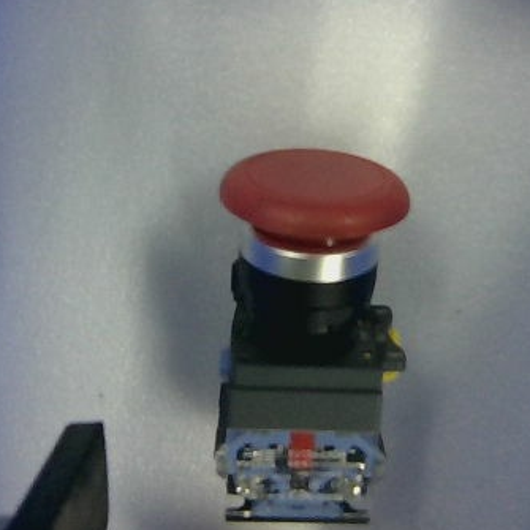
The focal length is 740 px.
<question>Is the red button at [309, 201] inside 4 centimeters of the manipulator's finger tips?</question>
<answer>no</answer>
